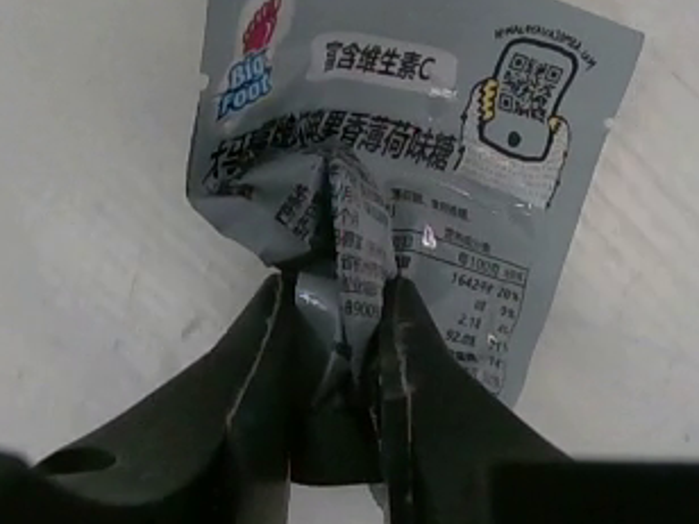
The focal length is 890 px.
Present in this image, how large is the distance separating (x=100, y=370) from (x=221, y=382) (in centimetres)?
8.0

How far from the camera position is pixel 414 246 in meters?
0.142

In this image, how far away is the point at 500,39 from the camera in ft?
0.477

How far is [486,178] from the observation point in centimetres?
14.9

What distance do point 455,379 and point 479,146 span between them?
0.058m

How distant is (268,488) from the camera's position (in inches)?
3.83

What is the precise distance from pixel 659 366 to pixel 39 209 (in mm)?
122

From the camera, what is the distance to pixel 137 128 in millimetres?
163

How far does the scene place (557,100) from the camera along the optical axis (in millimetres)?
149

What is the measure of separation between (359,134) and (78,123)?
0.056m

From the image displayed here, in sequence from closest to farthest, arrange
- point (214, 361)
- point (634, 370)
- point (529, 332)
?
1. point (214, 361)
2. point (529, 332)
3. point (634, 370)

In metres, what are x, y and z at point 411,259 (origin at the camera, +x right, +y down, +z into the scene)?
(0.010, -0.001, 0.141)

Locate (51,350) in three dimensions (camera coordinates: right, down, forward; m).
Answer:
(-0.056, 0.016, 0.171)

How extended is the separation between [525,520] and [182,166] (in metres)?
0.139

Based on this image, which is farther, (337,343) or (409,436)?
(337,343)

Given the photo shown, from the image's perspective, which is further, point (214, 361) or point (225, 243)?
point (225, 243)

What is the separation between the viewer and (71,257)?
0.167 metres

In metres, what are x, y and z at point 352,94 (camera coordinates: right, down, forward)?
(0.001, -0.027, 0.139)

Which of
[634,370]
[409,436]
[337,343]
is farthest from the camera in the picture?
[634,370]

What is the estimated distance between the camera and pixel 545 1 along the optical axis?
0.147 m

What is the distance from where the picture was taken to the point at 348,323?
0.129 meters

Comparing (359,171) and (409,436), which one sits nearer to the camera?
(409,436)

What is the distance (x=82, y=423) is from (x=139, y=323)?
0.023m
